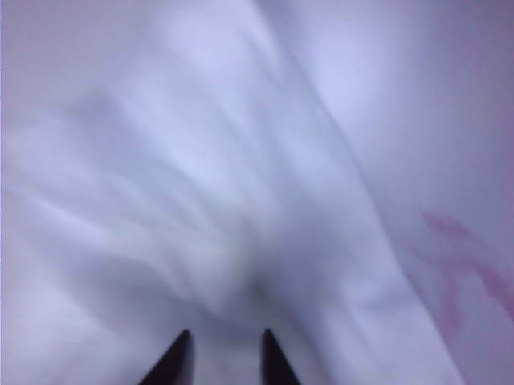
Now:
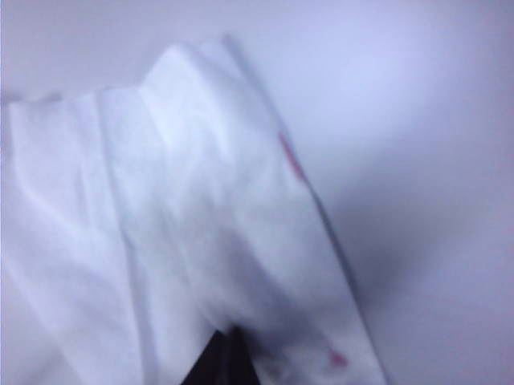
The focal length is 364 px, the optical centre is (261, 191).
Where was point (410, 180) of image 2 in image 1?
out of view
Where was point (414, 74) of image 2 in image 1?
out of view
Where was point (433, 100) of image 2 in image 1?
out of view
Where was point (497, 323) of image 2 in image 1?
out of view
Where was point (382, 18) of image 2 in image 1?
out of view
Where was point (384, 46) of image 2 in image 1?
out of view
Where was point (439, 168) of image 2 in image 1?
out of view
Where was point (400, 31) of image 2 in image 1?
out of view
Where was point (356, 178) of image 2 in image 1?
out of view
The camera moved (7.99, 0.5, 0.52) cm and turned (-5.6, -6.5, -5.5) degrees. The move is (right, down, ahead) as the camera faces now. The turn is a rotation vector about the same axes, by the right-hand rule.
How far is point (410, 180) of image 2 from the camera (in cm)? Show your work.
In image 1: out of view, so can't triangulate
Depth by eye ~ 8.7 cm
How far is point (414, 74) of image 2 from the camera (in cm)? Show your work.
In image 1: out of view, so can't triangulate
Depth by eye ~ 8.2 cm
